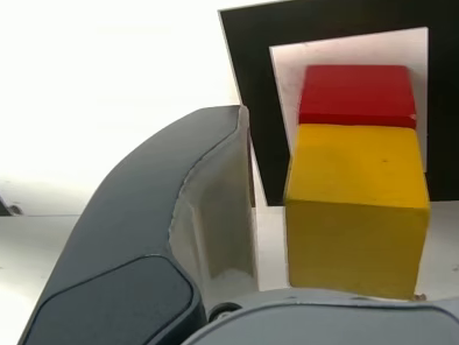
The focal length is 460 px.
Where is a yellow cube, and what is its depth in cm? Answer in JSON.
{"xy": [355, 203], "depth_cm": 12.5}
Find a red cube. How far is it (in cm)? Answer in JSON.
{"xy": [343, 93], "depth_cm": 16.7}
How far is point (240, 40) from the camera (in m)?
0.19
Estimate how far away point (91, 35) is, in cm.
20.1
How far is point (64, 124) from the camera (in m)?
0.24
